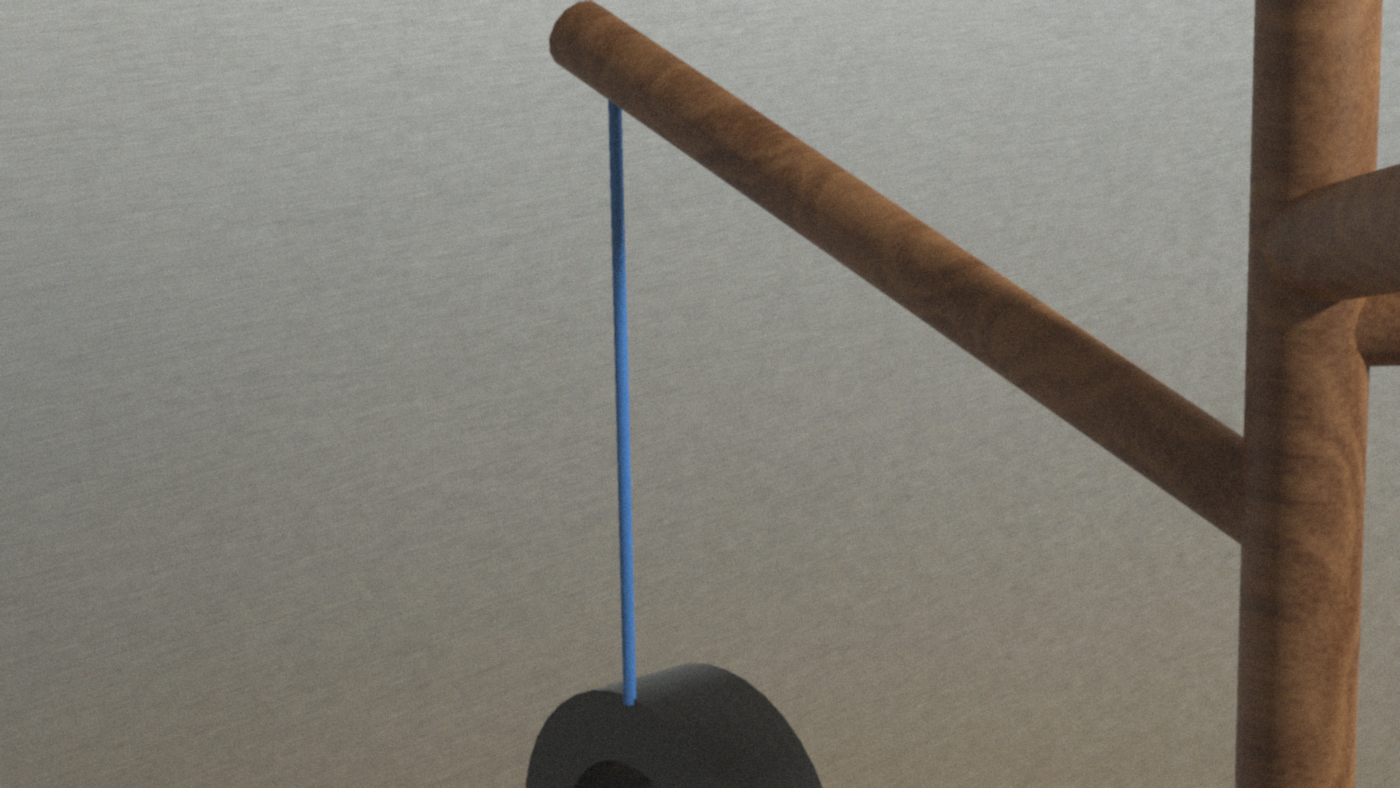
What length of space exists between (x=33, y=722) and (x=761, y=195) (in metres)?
0.378

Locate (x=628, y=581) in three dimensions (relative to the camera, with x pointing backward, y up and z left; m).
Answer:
(-0.417, -0.028, 0.011)

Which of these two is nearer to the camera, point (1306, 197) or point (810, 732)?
point (1306, 197)

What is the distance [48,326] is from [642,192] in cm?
22.1

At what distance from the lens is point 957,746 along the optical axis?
1.020 metres

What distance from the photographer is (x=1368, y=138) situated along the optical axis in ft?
1.003

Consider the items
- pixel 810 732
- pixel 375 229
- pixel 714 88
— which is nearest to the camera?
pixel 714 88

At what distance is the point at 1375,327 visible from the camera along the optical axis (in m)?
0.309

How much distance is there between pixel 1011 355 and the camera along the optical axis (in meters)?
0.344

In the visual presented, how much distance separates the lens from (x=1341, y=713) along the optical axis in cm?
32.0

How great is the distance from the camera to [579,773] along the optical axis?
435 millimetres

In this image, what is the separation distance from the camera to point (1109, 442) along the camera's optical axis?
0.334 m

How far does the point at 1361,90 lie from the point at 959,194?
67.3cm

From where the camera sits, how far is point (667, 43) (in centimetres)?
84.5

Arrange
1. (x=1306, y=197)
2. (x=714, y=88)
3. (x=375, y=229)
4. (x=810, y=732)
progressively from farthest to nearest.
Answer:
1. (x=810, y=732)
2. (x=375, y=229)
3. (x=714, y=88)
4. (x=1306, y=197)

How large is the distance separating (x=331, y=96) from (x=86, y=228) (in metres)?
0.086

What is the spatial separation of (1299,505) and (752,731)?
128mm

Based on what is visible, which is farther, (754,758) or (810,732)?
(810,732)

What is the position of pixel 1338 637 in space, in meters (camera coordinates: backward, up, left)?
(-0.317, -0.027, -0.072)

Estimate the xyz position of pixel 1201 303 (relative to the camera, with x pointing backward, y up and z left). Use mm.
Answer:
(-1117, 36, -199)

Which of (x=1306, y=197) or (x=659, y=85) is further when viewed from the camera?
(x=659, y=85)

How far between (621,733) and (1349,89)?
0.170m

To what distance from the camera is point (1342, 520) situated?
1.030 feet
